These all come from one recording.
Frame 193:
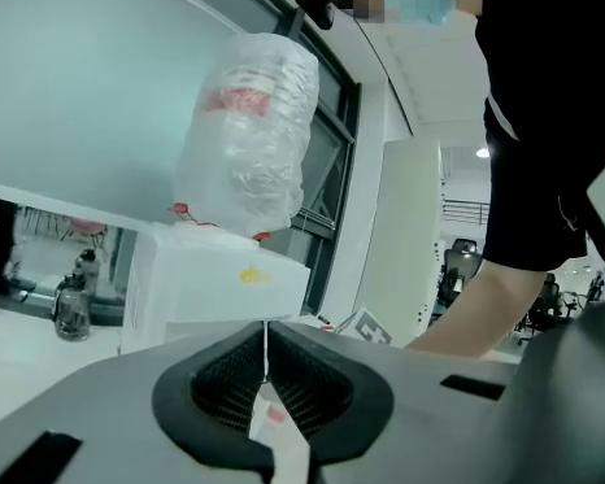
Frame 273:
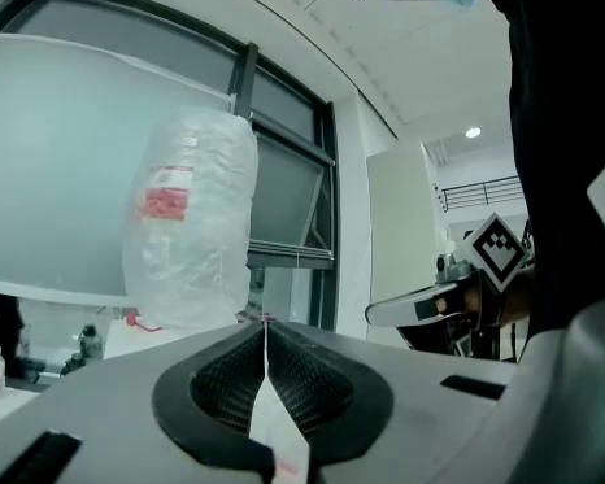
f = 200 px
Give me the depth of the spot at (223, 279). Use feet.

About 1.1 feet.

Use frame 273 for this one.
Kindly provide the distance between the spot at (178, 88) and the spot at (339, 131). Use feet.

About 4.9 feet.

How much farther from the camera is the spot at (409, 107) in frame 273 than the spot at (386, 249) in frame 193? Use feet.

2.5 feet.

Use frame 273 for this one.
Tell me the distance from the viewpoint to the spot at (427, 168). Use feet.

About 4.2 feet.

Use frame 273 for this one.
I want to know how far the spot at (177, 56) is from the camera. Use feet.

About 2.6 feet.

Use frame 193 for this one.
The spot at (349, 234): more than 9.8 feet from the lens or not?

No.

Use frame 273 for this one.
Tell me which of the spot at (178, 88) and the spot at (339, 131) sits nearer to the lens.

The spot at (178, 88).

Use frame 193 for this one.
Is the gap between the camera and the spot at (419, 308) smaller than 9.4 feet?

Yes.

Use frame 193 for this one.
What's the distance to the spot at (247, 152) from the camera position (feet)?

About 1.0 feet.

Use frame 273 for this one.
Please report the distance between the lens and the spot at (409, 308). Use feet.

About 0.7 feet.

